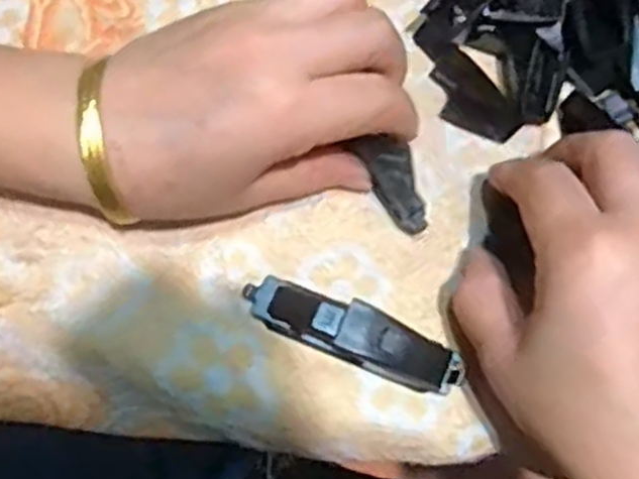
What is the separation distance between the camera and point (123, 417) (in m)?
0.32

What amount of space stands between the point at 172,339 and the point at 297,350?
0.154 ft

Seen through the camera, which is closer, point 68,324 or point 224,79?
point 224,79

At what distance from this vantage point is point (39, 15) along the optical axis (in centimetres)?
31.6

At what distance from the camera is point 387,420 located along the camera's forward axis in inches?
10.85

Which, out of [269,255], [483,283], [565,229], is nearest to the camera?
[565,229]

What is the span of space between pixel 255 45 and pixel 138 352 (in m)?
0.12

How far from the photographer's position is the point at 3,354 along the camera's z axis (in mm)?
287

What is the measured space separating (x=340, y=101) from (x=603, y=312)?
0.330ft

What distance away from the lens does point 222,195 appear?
0.841 ft

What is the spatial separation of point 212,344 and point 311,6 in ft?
0.41

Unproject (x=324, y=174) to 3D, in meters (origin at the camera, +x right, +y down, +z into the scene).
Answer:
(0.002, -0.024, 0.283)

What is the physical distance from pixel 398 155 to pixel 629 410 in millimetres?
123

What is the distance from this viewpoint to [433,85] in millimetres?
313

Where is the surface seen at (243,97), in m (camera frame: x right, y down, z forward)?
(-0.024, -0.044, 0.234)

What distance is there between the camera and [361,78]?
9.78 inches

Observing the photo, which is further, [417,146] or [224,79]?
[417,146]

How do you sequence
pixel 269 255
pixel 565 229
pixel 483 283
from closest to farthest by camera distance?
pixel 565 229 → pixel 483 283 → pixel 269 255

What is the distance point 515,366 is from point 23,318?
0.18 m

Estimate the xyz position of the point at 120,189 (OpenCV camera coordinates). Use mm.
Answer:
(-65, -17, 246)

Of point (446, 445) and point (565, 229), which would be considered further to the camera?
point (446, 445)

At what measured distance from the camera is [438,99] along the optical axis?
31.1 cm

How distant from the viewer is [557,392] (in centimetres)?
22.3
